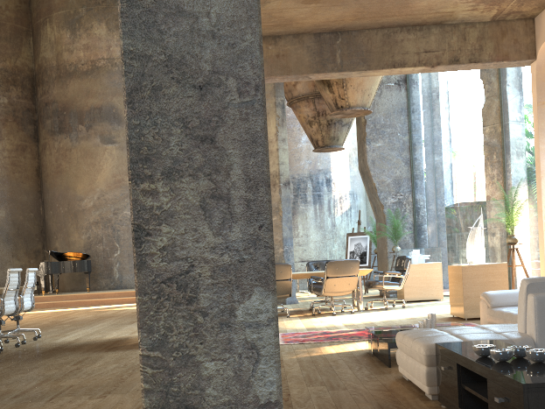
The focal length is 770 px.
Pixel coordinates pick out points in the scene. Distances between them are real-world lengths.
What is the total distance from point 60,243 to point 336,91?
12.6 metres

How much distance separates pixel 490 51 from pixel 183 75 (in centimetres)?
860

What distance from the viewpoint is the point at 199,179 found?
7.98 feet

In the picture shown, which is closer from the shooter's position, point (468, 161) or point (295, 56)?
point (295, 56)

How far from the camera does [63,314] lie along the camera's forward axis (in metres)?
16.9

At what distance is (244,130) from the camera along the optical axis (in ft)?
8.02

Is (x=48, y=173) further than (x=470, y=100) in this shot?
No

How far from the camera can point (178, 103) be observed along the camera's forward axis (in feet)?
8.03

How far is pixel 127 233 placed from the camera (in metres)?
23.5

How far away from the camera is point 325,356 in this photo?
7.16 metres

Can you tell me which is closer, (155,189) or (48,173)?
(155,189)

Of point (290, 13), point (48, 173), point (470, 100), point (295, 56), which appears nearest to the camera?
point (290, 13)

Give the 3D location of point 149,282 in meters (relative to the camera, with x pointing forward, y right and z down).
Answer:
(2.40, -0.39, 0.25)

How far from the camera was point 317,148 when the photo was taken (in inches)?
771

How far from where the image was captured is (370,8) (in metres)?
9.48

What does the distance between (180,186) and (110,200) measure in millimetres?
21628

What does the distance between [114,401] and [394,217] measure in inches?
473

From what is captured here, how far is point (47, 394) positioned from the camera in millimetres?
5699

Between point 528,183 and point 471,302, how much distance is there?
64.0ft

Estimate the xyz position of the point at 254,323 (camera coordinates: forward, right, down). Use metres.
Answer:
(2.40, -0.06, 0.37)

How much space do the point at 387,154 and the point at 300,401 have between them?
12271 mm

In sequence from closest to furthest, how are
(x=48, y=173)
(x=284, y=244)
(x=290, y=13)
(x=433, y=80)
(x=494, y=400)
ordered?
(x=494, y=400)
(x=290, y=13)
(x=284, y=244)
(x=48, y=173)
(x=433, y=80)

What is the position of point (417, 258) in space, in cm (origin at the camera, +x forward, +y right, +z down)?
(2807, 526, 199)
